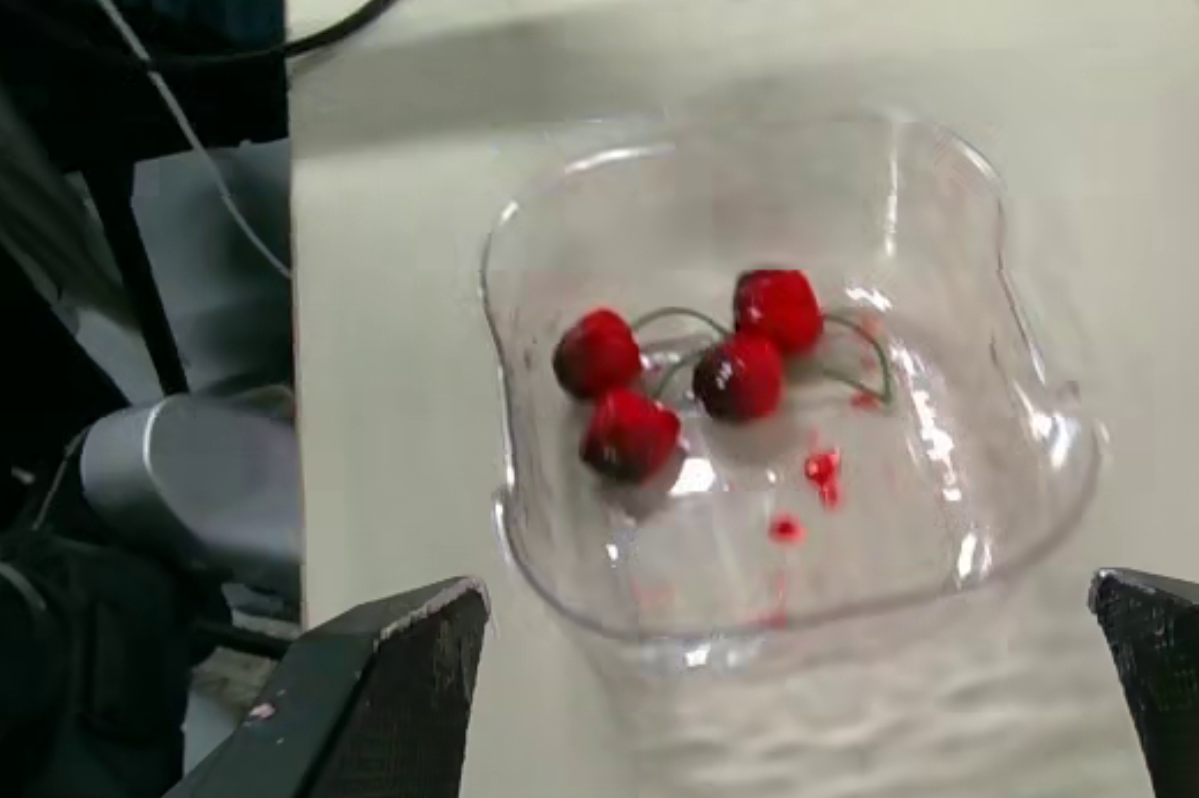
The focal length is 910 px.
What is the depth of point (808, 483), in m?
0.30
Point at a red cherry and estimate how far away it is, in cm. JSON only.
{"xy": [598, 356], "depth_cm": 29.9}
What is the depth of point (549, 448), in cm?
31.1
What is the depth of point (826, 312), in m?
0.33
